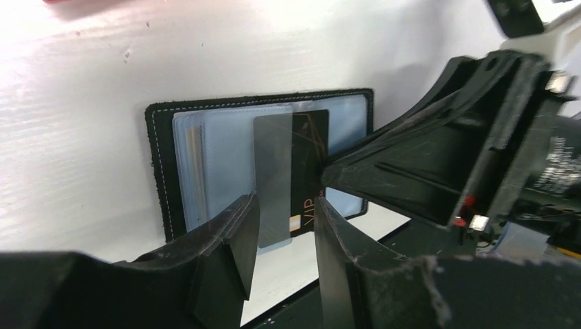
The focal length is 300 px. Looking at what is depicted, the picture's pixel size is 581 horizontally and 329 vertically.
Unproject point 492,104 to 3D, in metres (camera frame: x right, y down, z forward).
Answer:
(0.104, -0.033, 0.155)

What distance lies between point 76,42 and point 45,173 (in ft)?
0.19

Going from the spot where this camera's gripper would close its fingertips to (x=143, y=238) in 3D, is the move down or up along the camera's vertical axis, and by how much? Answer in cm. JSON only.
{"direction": "down", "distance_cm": 2.2}

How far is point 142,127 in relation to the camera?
0.482 feet

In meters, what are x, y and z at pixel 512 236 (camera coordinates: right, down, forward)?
(0.357, 0.113, 0.482)

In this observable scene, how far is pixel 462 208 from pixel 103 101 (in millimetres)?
195

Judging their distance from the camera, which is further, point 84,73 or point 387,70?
point 387,70

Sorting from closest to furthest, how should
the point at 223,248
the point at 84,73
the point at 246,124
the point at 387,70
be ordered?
the point at 223,248
the point at 84,73
the point at 246,124
the point at 387,70

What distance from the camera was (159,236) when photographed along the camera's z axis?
0.17 m

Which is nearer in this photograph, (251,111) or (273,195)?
(251,111)

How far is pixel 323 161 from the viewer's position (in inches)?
7.86

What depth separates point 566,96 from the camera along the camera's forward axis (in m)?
0.14

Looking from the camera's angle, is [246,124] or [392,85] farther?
[392,85]

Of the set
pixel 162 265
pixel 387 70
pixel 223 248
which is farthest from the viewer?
pixel 387 70

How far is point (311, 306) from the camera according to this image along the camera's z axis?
0.26 m

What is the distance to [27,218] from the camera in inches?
5.19

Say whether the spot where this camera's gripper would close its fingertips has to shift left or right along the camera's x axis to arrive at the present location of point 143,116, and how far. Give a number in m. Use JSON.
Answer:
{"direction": "left", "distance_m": 0.070}

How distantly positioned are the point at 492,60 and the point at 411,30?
89 mm

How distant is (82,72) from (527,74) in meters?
0.21

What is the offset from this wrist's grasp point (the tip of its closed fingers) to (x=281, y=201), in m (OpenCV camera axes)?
(-0.003, 0.005, 0.041)

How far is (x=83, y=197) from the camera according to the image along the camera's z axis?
14.1cm

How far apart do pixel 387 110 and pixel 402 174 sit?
0.257 ft

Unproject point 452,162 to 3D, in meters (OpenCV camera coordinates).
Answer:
(0.092, -0.003, 0.173)

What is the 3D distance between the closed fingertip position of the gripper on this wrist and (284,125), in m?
0.05

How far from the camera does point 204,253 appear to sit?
76 mm

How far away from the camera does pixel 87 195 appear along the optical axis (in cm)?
14.2

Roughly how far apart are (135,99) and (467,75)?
7.40 inches
